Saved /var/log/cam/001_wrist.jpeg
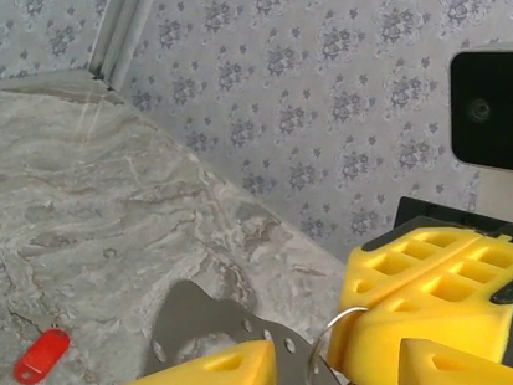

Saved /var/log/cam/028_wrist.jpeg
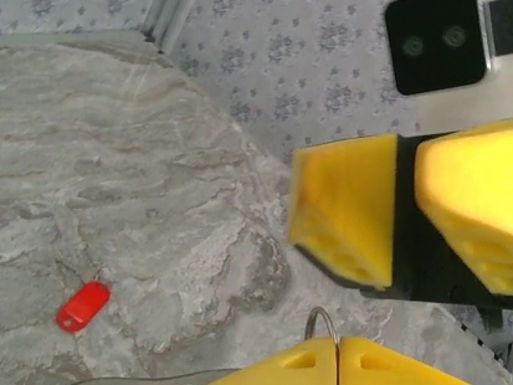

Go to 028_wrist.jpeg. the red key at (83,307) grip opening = 24 millimetres
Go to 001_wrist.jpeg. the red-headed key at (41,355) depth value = 364 millimetres
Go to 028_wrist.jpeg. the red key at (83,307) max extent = 45 millimetres
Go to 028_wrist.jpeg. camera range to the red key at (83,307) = 371 millimetres
